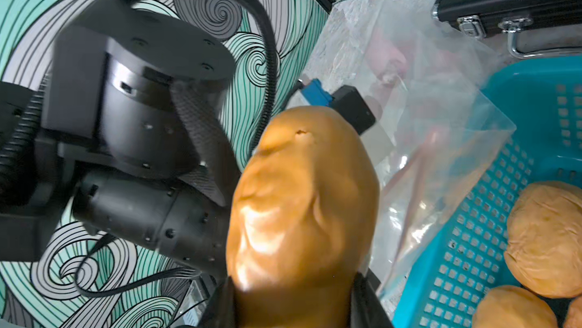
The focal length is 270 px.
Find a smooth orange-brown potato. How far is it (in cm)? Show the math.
Position in the image: (307, 190)
Edges: (229, 230), (368, 252)
Size in the image = √((368 − 229)² + (252 − 230)²) = 141 px
Physical size ≈ 4.7 cm
Depth = focal length × physical size / size in the image = 270 × 4.7 / 141 = 9.0 cm
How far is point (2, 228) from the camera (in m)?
0.123
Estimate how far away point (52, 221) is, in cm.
13.6
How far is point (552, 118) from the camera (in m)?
0.256
